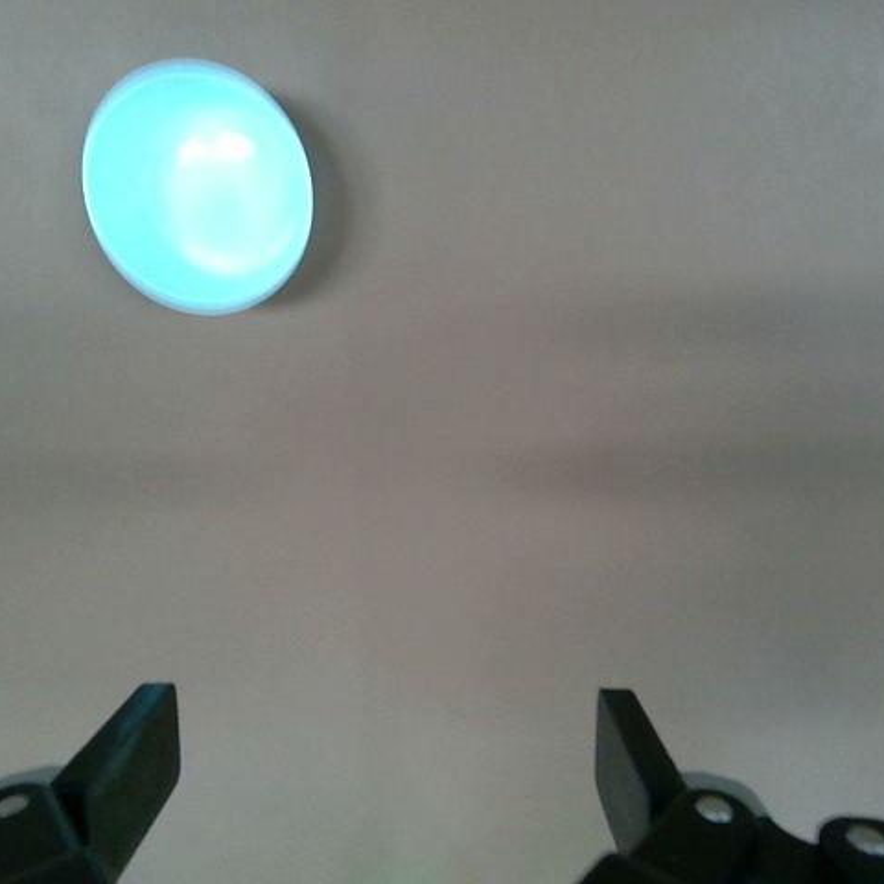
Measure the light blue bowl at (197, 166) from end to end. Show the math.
Physical size ≈ 12.5 cm
Edge pixels: (197, 61), (197, 312)
Size in the image = 312 − 61 = 251 px
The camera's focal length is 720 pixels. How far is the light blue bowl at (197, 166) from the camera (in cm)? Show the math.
Depth = focal length × physical size / size in the image = 720 × 12.5 / 251 = 35.9 cm
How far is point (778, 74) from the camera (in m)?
0.38
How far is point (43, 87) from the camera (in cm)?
39.0
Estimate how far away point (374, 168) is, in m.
0.40
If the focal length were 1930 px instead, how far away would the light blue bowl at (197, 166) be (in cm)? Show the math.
Depth = focal length × physical size / size in the image = 1930 × 12.5 / 251 = 96.1 cm
